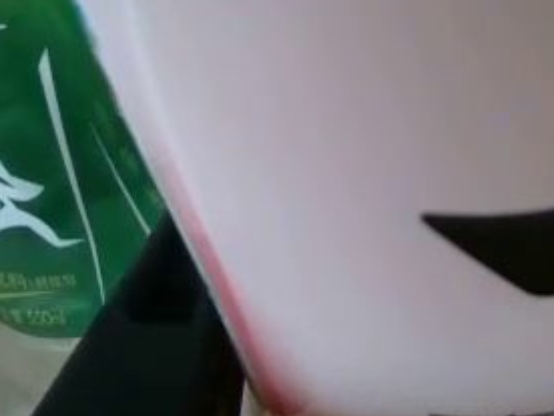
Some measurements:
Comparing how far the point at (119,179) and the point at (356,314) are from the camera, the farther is the point at (119,179).
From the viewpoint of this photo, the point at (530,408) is 70 mm away.
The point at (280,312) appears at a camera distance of 65 mm.
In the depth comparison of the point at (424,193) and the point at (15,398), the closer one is the point at (424,193).
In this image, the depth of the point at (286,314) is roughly 64 mm.
